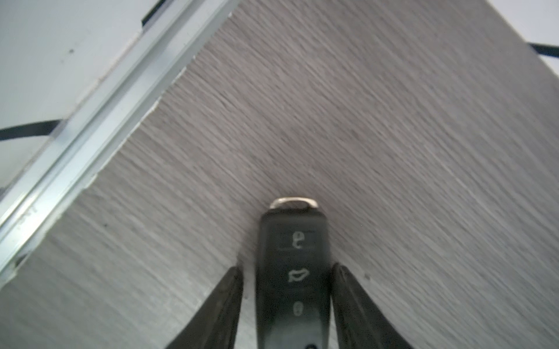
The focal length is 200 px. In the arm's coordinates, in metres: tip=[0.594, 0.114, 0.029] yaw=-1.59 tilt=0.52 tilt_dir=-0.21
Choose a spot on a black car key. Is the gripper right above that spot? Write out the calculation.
Black car key: at (293, 246)
Where the gripper would land: (283, 278)
Offset right in the image ≈ 0.003 m
Offset up in the image ≈ 0.019 m
Image right, in the arm's axes = (cos(yaw), sin(yaw)) = (cos(-1.59), sin(-1.59)) = (-0.019, -1.000)
Image up, in the arm's axes = (-sin(yaw), cos(yaw)) = (1.000, -0.019)
Move = offset right × image right + offset up × image up = 0.003 × (-0.019, -1.000) + 0.019 × (1.000, -0.019) = (0.019, -0.003) m
Goal = tip + move = (0.594, 0.114) + (0.019, -0.003) = (0.613, 0.111) m
Length of the move = √(0.019² + (-0.003)²) = 0.019 m
Lined up (within 0.02 m)? 0.019 < 0.02, so yes
